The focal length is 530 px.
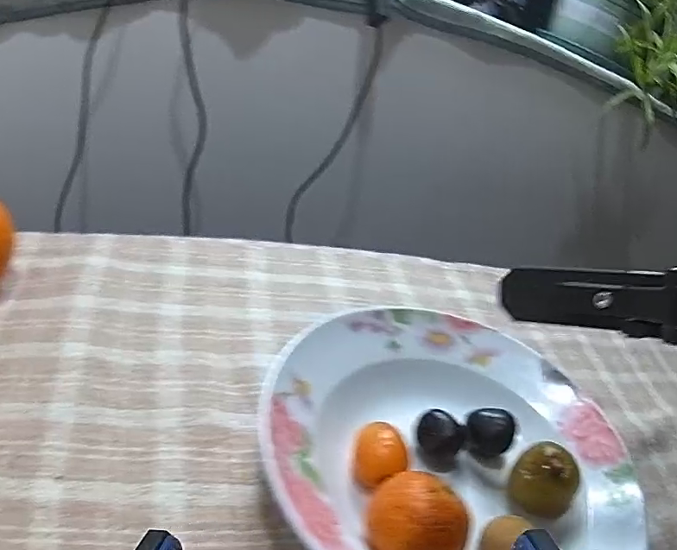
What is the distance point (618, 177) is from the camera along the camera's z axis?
0.618 metres

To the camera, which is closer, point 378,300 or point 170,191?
point 378,300

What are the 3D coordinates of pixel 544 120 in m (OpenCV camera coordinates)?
(0.225, -0.183, 0.552)

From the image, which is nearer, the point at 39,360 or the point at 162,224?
the point at 39,360

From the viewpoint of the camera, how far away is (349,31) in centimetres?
45.9

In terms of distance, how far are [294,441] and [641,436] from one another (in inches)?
9.52

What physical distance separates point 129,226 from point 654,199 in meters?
0.665

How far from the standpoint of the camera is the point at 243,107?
0.480 m

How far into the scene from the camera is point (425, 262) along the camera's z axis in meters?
0.399

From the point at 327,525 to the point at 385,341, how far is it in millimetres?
113

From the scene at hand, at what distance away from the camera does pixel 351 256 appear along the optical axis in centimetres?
37.3

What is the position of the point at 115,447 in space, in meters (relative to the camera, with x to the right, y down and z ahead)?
(-0.092, 0.066, 0.195)

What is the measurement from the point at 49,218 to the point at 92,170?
0.069 m

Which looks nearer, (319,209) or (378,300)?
(378,300)

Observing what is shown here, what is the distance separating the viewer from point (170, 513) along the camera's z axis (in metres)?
0.177

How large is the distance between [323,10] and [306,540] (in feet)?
1.436

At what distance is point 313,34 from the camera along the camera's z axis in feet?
1.488

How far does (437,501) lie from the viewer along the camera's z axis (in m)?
0.163

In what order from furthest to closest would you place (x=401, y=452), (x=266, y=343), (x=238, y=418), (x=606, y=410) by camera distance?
(x=606, y=410) → (x=266, y=343) → (x=238, y=418) → (x=401, y=452)

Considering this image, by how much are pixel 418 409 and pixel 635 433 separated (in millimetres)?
165

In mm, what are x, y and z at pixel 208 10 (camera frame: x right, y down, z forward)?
(-111, -238, 419)

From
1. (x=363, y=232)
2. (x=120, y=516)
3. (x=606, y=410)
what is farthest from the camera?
(x=363, y=232)

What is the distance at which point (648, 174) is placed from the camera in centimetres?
62.3
